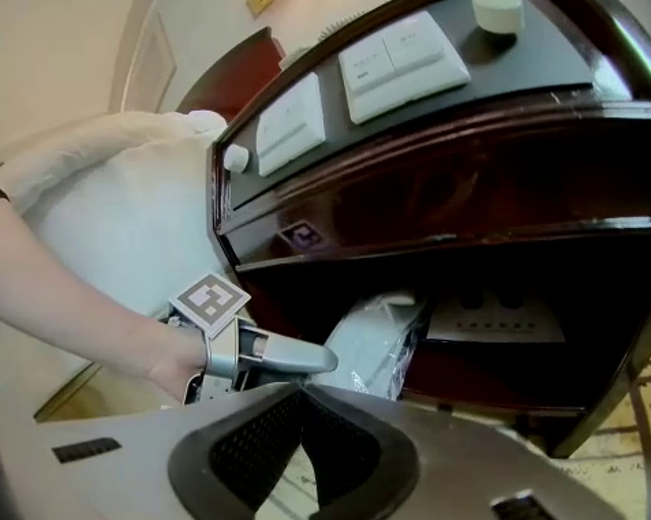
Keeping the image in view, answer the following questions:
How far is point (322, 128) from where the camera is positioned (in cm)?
16.5

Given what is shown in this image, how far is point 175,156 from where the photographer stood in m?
0.287

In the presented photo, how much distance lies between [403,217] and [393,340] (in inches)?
6.85

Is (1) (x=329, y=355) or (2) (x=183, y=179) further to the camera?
(2) (x=183, y=179)

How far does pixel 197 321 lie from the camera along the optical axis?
0.560 ft

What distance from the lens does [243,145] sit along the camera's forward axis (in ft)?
0.804

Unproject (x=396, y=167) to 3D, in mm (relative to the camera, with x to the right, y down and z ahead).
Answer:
(48, -62, 132)

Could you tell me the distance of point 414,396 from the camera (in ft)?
0.702

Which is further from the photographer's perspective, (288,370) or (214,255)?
(214,255)

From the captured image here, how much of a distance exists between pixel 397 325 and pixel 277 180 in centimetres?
23.3

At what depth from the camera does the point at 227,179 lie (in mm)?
273

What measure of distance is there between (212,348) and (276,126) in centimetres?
22.8

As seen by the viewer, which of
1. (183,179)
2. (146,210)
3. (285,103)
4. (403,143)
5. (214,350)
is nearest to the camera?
(403,143)

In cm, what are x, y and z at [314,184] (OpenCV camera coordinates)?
(-0.8, -6.4, 17.1)

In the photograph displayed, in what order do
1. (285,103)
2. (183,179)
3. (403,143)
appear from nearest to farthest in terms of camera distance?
(403,143) → (285,103) → (183,179)

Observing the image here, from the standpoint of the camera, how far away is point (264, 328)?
0.341 meters

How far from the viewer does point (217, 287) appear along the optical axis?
210 mm

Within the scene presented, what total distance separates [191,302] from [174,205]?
200 mm

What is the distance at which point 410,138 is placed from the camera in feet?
0.402

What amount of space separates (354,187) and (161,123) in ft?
1.442

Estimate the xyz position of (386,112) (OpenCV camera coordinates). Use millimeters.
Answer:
(46, -105, 132)

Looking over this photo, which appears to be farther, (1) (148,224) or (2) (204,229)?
(2) (204,229)

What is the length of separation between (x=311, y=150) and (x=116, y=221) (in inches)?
11.25
